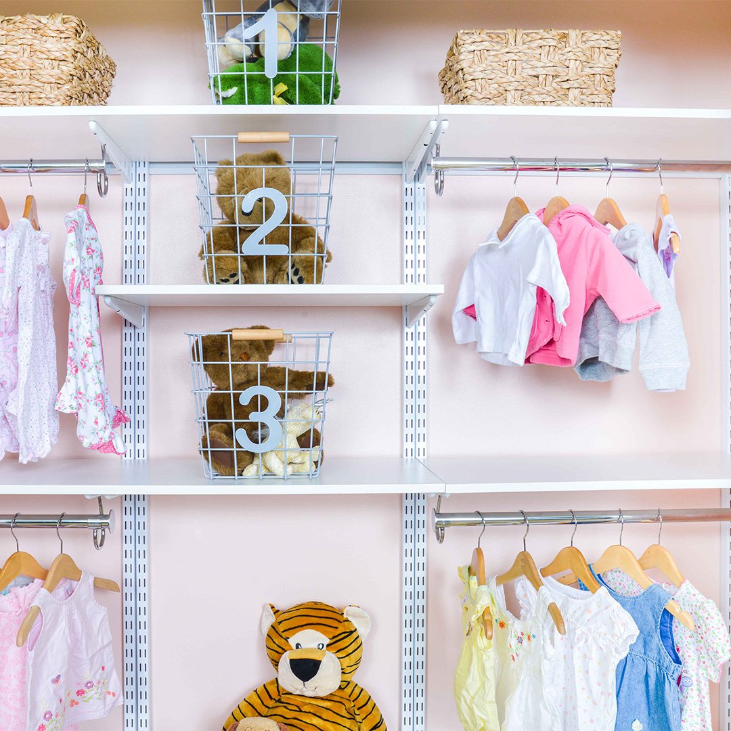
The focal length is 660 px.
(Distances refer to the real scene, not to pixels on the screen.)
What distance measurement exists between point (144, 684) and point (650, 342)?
4.45 ft

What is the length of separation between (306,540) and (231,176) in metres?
0.84

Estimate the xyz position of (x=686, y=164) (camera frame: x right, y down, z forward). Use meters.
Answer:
(0.70, -0.44, 1.44)

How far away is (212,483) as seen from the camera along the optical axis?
126 cm

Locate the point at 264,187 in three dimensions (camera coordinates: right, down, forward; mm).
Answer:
(-189, -332, 1224)

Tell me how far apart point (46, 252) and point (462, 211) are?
928 mm

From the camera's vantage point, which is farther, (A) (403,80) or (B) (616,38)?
(A) (403,80)

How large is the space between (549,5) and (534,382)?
0.89 metres

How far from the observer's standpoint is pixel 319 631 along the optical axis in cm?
144

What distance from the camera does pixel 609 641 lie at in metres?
1.23

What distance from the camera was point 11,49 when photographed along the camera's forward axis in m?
1.24

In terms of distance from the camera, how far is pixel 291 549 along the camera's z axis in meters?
1.56

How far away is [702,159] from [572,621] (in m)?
1.08

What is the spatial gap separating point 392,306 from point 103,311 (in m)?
0.68

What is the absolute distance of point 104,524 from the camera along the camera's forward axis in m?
1.39

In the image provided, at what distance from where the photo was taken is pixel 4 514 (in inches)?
58.3

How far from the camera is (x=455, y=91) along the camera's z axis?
4.40 ft

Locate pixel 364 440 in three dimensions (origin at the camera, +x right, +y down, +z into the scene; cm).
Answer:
(0, 18, 155)

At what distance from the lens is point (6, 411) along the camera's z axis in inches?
50.8

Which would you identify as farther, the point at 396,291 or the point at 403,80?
the point at 403,80

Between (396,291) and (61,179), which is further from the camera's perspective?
(61,179)
